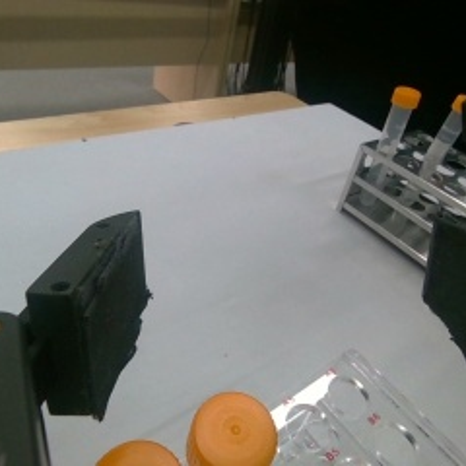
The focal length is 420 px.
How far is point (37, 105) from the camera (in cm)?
200.9
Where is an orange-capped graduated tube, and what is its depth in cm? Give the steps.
Location: (232, 433)
Edge pixels: (191, 429), (274, 429)
Apparent size = 274 - 191 = 83 px
Physical size ~ 2.0 cm
Distance = focal length * physical size / apparent size = 420 * 2.0 / 83 = 10.1 cm
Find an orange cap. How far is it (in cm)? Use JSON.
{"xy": [406, 94], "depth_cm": 34.0}
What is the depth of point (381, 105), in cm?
130.1
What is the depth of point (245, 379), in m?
0.250
